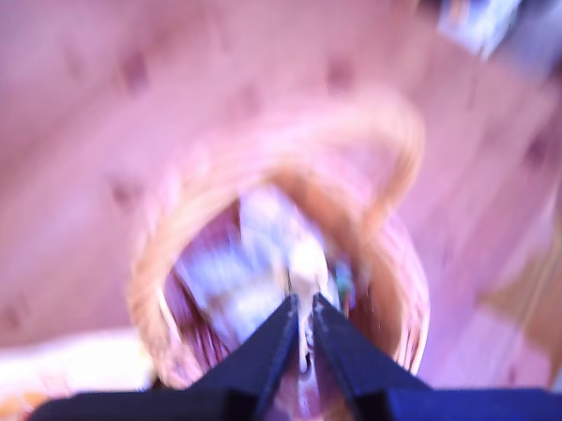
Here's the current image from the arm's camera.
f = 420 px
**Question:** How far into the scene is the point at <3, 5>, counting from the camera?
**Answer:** 0.511 metres

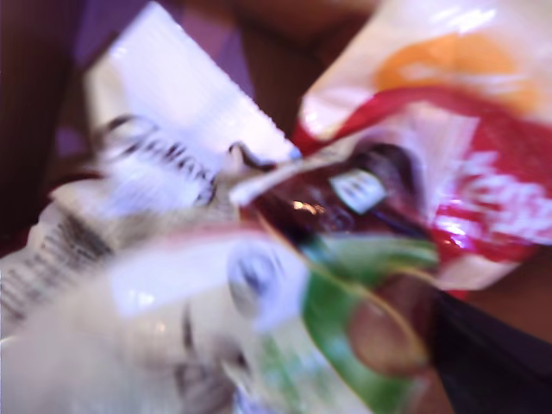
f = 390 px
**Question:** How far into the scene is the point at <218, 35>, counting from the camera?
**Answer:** 0.140 metres

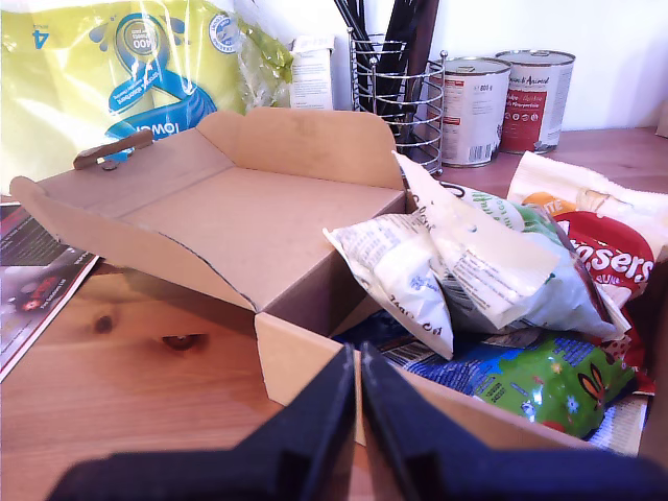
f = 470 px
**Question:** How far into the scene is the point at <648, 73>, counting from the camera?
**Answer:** 0.686 metres

